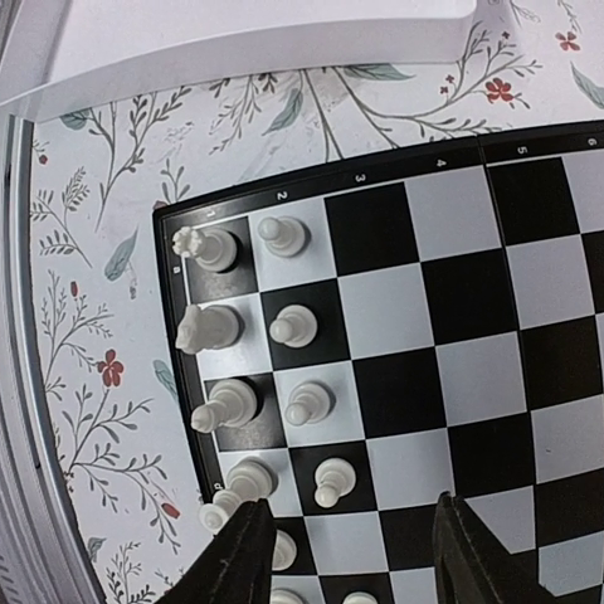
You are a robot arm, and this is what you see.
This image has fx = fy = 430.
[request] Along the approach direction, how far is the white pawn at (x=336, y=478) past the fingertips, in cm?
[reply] 4.7 centimetres.
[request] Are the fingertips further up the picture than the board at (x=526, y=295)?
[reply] No.
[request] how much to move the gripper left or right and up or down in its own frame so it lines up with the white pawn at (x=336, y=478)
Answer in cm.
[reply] Go 0.5 centimetres left and 3.9 centimetres down.
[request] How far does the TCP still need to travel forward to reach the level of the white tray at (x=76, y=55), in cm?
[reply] Close to 18.8 centimetres.
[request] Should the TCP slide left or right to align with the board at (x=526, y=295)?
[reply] Going by the photo, right.
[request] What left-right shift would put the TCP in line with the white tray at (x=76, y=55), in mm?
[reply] 171 millimetres left, roughly.
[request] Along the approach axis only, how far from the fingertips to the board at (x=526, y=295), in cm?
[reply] Around 7.4 centimetres to go.
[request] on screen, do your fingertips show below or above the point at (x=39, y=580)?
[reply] In the 2D image, the fingertips are above the point at (x=39, y=580).
